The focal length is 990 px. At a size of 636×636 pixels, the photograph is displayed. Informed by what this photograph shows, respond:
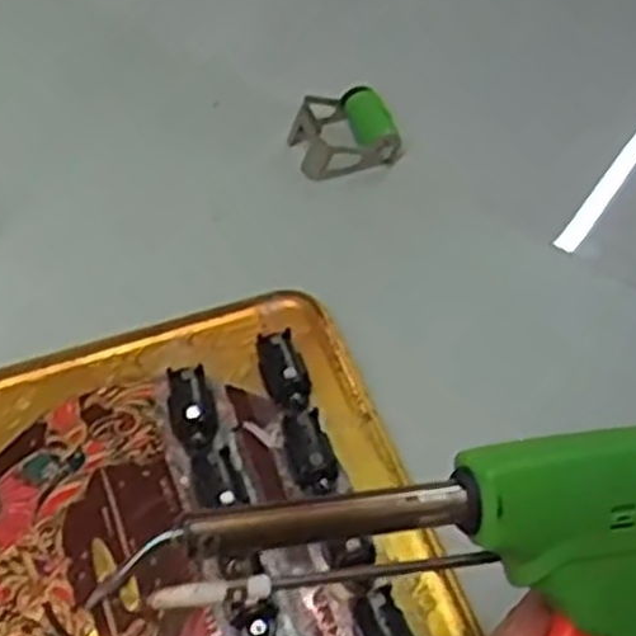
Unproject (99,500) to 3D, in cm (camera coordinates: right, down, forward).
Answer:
(-8.1, 6.8, 37.2)

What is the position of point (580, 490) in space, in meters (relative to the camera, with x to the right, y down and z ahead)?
(0.074, 0.049, 0.276)

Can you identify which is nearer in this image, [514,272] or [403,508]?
[403,508]

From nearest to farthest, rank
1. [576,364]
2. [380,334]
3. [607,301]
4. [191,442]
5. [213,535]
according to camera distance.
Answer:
[213,535] < [191,442] < [607,301] < [576,364] < [380,334]

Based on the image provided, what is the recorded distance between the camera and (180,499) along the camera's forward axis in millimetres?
372

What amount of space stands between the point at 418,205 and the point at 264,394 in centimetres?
15.3

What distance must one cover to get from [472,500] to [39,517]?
0.173m

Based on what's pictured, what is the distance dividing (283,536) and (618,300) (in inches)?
10.55

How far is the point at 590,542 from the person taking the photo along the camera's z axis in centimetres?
27.8

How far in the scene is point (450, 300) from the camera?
0.540 metres

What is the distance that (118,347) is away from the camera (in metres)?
0.413

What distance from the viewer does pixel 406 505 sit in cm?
27.3

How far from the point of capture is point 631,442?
0.282m

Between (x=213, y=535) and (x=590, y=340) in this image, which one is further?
(x=590, y=340)

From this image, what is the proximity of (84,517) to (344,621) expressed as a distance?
10.4 cm

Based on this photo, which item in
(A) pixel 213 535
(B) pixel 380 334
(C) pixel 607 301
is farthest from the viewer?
(B) pixel 380 334

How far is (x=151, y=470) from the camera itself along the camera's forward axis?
380 millimetres

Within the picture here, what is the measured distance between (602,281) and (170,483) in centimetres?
22.6

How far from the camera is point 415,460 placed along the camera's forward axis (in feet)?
2.044

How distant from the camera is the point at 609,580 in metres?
0.280

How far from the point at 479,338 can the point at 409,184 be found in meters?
0.105

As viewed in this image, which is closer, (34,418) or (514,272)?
(34,418)

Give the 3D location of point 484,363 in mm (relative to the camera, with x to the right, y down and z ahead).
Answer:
(95, 26, 563)
